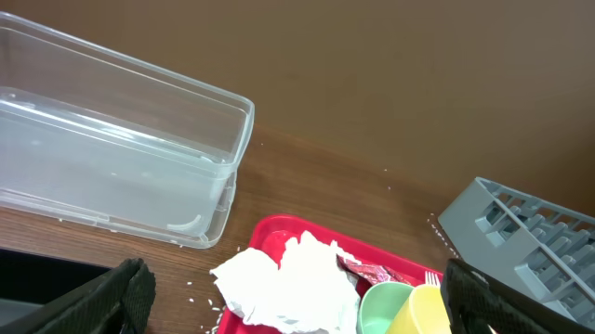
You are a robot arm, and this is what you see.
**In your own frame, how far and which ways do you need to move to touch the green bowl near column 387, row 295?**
The end effector reaches the green bowl with its fingertips after moving 8.9cm right, 17.2cm down and 14.1cm forward.

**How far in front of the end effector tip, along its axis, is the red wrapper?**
The approach depth from the fingertips to the red wrapper is about 17.9cm.

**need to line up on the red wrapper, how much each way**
The lateral and vertical move bringing the gripper in line with the red wrapper is 8.8cm right and 18.2cm down.

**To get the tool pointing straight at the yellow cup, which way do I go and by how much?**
Lining the jaws up with the yellow cup requires a translation of 8.9cm right and 13.4cm down.

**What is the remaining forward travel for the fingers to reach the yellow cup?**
Along the tool axis, the yellow cup sits beyond the tool tip by 8.5cm.

